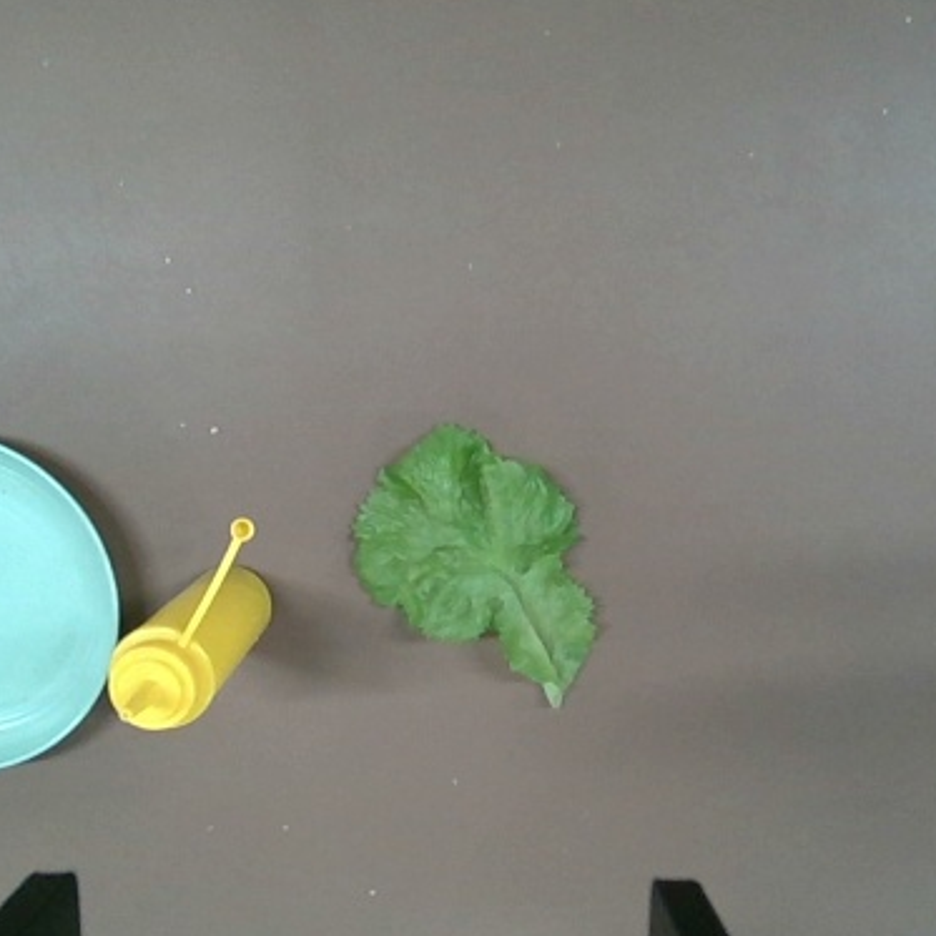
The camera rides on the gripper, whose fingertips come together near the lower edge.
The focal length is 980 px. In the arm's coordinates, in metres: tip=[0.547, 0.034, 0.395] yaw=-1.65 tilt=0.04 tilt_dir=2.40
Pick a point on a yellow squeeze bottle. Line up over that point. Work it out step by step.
Yellow squeeze bottle: pixel (176, 658)
Where the gripper would land: (430, 552)
Offset right in the picture ≈ -0.104 m
Offset up in the picture ≈ -0.023 m
Picture right, in the arm's axes = (cos(yaw), sin(yaw)) = (cos(-1.65), sin(-1.65)) = (-0.079, -0.997)
Picture up, in the arm's axes = (-sin(yaw), cos(yaw)) = (0.997, -0.079)
Move = offset right × picture right + offset up × picture up = -0.104 × (-0.079, -0.997) + (-0.023) × (0.997, -0.079) = (-0.015, 0.106) m
Target = tip + move = (0.547, 0.034) + (-0.015, 0.106) = (0.532, 0.140) m
Length of the move = √((-0.015)² + 0.106²) = 0.107 m
Lined up before the move (within 0.02 m)? 0.107 ≥ 0.02, so no
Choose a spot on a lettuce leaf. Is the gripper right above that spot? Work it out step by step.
Lettuce leaf: pixel (462, 530)
Where the gripper would land: (430, 552)
Offset right in the picture ≈ 0.018 m
Offset up in the picture ≈ 0.012 m
Picture right, in the arm's axes = (cos(yaw), sin(yaw)) = (cos(-1.65), sin(-1.65)) = (-0.079, -0.997)
Picture up, in the arm's axes = (-sin(yaw), cos(yaw)) = (0.997, -0.079)
Move = offset right × picture right + offset up × picture up = 0.018 × (-0.079, -0.997) + 0.012 × (0.997, -0.079) = (0.011, -0.019) m
Target = tip + move = (0.547, 0.034) + (0.011, -0.019) = (0.558, 0.015) m
Length of the move = √(0.011² + (-0.019)²) = 0.022 m
Lined up (within 0.02 m)? 0.022 ≥ 0.02, so no
